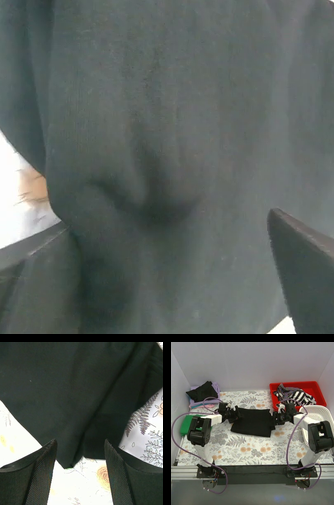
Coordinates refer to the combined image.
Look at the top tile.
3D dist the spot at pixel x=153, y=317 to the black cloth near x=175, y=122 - 97 millimeters
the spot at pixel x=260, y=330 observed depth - 267 millimeters
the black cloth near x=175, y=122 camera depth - 150 millimeters
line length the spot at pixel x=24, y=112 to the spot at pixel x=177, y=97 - 64 millimeters
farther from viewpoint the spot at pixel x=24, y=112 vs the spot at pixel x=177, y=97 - the spot at pixel x=177, y=97
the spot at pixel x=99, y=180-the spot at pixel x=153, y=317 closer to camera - the spot at pixel x=99, y=180
